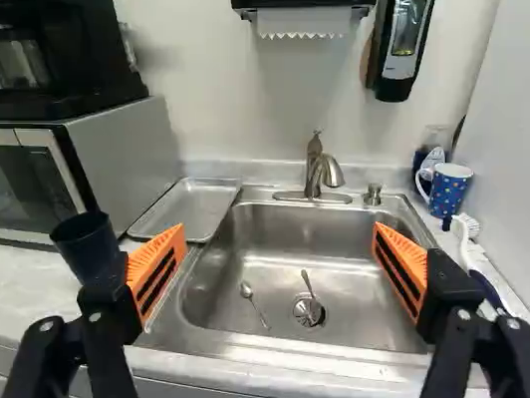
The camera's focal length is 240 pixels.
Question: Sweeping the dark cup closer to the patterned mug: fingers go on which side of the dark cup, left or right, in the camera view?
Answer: left

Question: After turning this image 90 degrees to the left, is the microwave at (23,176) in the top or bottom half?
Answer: bottom

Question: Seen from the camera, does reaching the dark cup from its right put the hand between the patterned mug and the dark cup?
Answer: yes

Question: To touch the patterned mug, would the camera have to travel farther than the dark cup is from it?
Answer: yes

